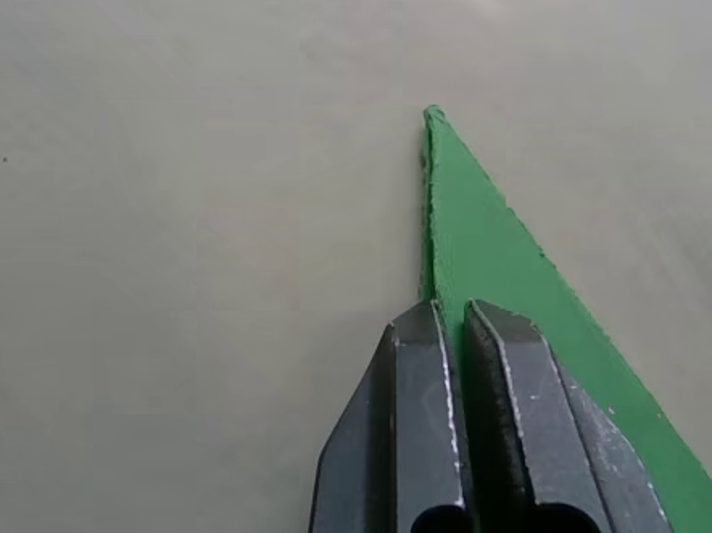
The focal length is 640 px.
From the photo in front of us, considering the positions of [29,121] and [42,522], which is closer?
[42,522]

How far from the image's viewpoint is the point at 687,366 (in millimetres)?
126

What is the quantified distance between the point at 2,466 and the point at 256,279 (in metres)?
0.04

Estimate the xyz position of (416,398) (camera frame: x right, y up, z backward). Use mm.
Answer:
(7, -15, -70)

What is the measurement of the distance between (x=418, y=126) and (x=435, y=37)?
0.03m

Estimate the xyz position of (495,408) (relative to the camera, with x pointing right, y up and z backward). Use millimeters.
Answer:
(15, -16, -69)

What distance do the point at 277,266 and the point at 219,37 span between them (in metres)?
0.05

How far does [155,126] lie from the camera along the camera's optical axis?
0.10m

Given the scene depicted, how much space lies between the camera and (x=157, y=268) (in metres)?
0.09

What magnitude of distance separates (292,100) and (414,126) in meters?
0.03

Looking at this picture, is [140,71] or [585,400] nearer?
[585,400]

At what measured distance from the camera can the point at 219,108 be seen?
0.11 m

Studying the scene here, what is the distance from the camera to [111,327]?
0.284 ft

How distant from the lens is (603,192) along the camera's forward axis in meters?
0.14

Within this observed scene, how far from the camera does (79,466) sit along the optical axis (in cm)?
7.7

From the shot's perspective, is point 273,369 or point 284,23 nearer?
point 273,369

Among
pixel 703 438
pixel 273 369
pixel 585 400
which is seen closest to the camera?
pixel 585 400

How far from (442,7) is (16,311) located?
0.387 ft

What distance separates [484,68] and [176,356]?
10.1cm

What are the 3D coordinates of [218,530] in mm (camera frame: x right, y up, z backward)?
(-17, -32, -79)

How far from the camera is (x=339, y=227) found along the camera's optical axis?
0.11 metres

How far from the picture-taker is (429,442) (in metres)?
0.06

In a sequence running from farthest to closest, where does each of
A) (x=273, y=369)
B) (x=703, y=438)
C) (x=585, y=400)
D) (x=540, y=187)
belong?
(x=540, y=187)
(x=703, y=438)
(x=273, y=369)
(x=585, y=400)
